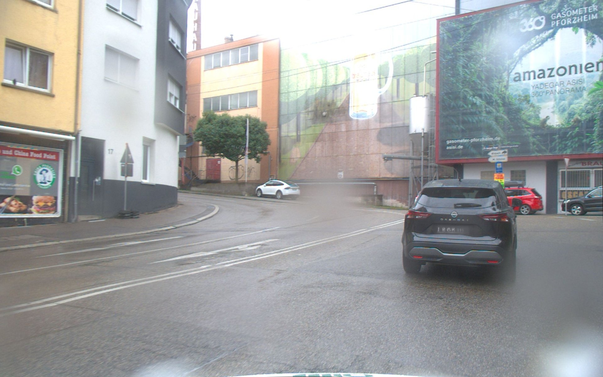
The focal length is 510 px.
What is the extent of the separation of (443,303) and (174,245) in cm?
788

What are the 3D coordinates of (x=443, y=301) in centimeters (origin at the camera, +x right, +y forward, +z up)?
(207, 766, -166)

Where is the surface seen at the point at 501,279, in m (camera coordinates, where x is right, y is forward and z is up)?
(2.87, 7.47, -1.32)

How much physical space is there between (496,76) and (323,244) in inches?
1029

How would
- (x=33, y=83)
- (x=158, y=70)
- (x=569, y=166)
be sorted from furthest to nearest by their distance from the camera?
(x=569, y=166), (x=158, y=70), (x=33, y=83)

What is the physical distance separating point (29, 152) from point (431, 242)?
15.5 metres

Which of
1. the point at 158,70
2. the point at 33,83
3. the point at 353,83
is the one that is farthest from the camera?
the point at 353,83

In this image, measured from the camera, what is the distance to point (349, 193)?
50.5m

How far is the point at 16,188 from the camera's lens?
17461 millimetres

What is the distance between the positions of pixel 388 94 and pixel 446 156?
14.3 meters

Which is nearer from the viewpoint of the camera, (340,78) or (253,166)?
(340,78)

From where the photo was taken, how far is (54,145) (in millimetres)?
18563

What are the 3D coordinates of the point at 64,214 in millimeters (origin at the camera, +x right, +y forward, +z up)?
(-9026, 18890, -1037)

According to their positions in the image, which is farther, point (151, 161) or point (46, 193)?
point (151, 161)

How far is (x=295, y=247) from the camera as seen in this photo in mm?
12466

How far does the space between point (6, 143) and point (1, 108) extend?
1.14 meters

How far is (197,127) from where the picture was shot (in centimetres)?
5230

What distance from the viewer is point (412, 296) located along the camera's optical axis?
781cm

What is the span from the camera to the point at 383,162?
160ft

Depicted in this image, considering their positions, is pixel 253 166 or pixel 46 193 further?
pixel 253 166

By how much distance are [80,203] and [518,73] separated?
27.7 metres

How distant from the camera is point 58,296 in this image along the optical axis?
7.13m

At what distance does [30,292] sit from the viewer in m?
7.42
